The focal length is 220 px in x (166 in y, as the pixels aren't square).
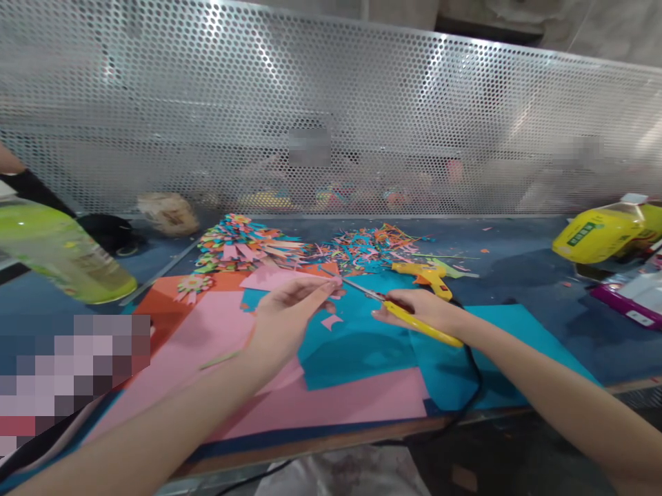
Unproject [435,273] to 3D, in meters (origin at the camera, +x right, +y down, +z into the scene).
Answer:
(0.197, 0.064, 0.379)

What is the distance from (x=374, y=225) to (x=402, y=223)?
0.091m

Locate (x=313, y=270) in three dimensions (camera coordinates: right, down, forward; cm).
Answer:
(-3.1, 5.6, 42.1)

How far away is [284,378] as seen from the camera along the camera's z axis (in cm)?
24.5

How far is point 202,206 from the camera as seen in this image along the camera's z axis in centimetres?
66.7

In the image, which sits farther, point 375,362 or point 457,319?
point 375,362

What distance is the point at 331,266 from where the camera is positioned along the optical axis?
1.429 ft

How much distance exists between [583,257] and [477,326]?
1.638ft

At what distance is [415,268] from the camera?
0.389m

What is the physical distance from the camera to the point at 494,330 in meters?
0.202

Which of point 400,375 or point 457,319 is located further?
point 400,375

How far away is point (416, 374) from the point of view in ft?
0.771

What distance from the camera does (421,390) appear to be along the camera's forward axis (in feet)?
0.733

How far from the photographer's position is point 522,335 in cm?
26.2

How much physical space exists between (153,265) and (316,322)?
0.364 meters

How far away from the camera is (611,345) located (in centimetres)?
24.5

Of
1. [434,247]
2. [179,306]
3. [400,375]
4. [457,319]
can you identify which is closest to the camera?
[457,319]

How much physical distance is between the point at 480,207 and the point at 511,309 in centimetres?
57.3

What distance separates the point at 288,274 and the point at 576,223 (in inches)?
25.79

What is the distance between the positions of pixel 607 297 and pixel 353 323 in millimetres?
469

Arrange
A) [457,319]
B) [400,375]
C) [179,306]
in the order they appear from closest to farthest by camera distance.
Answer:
[457,319], [400,375], [179,306]

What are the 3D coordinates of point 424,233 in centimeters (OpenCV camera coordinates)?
(26.0, -5.5, 56.6)

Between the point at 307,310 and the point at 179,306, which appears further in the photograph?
the point at 179,306
